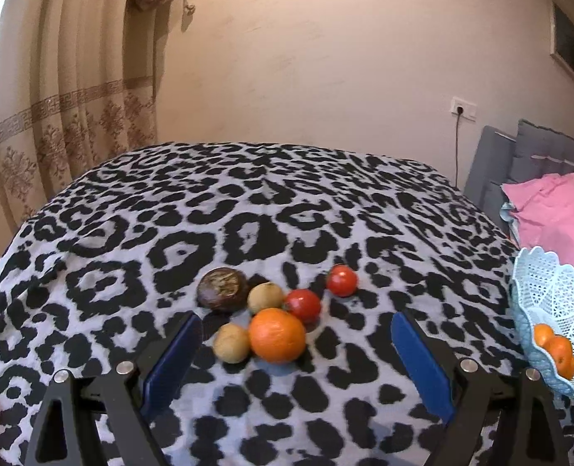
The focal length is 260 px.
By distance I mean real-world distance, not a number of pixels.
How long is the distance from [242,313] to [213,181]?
0.219m

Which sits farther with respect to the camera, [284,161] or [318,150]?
[318,150]

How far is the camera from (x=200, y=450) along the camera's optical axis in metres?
0.103

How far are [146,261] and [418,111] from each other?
126.8 centimetres

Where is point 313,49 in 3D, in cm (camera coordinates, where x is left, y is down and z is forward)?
(-10.4, -79.7, 89.5)

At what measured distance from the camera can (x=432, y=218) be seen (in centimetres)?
32.8

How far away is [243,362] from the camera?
6.25 inches

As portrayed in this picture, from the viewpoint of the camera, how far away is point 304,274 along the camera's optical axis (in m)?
0.231

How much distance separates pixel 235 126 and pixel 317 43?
1.755ft

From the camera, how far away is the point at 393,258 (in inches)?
10.02

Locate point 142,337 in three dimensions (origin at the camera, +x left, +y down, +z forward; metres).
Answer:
(0.111, 0.077, 0.160)

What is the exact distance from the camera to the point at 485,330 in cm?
18.3

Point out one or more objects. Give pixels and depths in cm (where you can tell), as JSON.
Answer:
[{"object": "patterned curtain", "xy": [75, 106]}, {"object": "dark brown round fruit", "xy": [222, 289], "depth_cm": 18.5}]

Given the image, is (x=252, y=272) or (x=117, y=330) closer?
(x=117, y=330)

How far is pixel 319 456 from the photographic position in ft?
0.356

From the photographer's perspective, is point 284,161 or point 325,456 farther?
point 284,161

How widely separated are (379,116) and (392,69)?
9.73 inches

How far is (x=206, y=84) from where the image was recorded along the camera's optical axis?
98.1cm
